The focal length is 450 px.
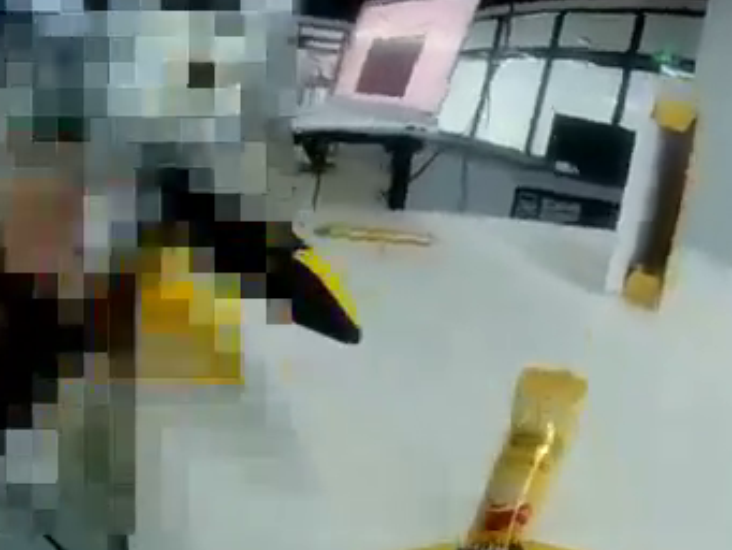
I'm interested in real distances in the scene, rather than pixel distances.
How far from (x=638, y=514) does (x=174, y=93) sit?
0.979 feet

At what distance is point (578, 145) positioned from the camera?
330.9 cm

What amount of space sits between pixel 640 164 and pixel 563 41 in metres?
4.118

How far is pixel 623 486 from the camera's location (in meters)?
0.184

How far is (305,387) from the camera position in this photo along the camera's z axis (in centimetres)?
25.2

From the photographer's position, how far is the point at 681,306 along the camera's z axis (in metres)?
0.470

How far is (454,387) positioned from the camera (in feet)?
0.872

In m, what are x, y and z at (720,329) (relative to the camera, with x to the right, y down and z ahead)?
(0.414, 0.057, 0.413)

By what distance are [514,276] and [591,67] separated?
3.856 meters

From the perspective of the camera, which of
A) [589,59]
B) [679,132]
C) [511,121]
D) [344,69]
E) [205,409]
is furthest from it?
[511,121]

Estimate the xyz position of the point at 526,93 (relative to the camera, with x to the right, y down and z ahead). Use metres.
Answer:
(1.481, -1.847, 4.042)

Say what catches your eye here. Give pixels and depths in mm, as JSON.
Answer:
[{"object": "long yellow coffee stick pouch", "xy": [511, 484], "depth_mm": 110}]

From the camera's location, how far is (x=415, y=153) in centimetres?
88.5

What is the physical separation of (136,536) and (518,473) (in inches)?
5.87

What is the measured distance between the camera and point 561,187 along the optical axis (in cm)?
235.0

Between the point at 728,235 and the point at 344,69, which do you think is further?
the point at 728,235

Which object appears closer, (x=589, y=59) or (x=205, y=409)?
(x=205, y=409)

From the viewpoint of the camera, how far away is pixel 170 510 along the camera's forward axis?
0.518 ft
